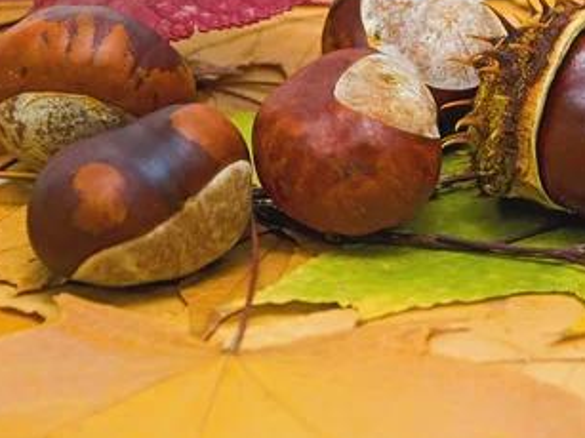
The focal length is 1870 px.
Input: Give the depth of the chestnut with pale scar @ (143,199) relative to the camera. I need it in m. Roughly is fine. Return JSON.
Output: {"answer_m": 0.29}
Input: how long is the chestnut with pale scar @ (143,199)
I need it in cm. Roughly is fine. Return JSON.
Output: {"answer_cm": 4}
